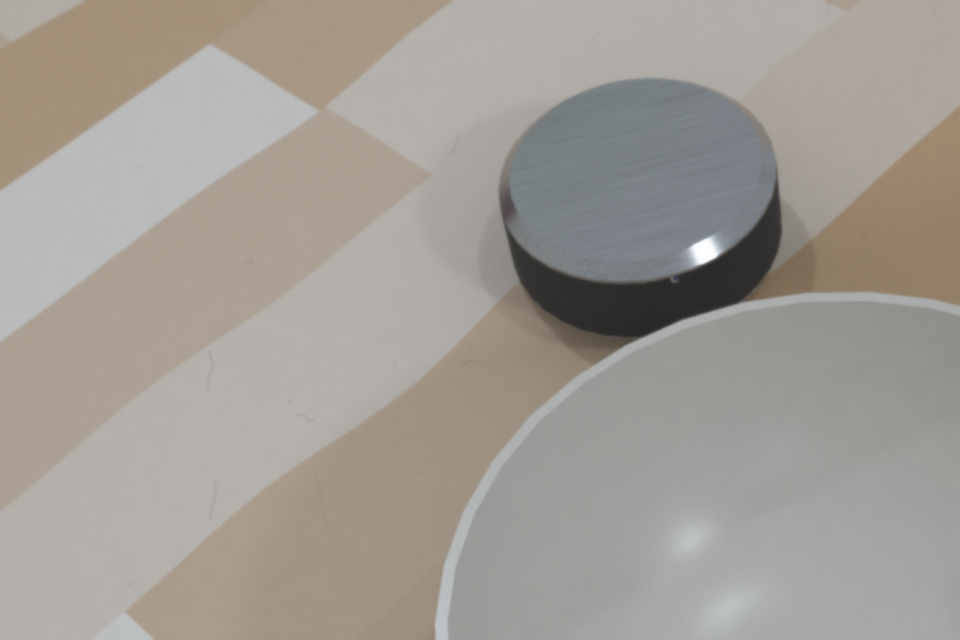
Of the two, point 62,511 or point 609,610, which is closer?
point 609,610

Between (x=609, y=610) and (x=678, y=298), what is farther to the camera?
(x=678, y=298)

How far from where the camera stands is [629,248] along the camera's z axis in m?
0.623

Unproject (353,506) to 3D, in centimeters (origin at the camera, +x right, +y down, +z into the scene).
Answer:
(-3.7, 5.5, 62.4)

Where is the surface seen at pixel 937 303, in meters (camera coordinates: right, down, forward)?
(0.118, -0.004, 0.549)

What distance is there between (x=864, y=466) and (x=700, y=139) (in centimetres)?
12.4

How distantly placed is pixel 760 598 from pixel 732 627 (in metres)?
0.011

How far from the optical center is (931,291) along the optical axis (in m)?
0.639

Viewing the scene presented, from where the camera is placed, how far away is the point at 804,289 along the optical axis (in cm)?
64.8

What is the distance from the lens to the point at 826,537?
22.73 inches

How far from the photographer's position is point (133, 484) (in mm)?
643

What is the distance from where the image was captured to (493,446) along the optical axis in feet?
2.064

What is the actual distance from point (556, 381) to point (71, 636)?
161 mm

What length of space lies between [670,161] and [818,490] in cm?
12.0

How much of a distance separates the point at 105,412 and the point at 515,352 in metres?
0.130

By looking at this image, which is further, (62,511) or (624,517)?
(62,511)

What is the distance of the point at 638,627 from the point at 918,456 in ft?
0.289

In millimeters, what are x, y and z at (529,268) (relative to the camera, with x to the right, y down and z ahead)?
(15, -16, 643)

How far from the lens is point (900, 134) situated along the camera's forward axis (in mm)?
682

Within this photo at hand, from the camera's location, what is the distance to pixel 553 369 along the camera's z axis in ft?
2.113

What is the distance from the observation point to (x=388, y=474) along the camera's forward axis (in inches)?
24.77
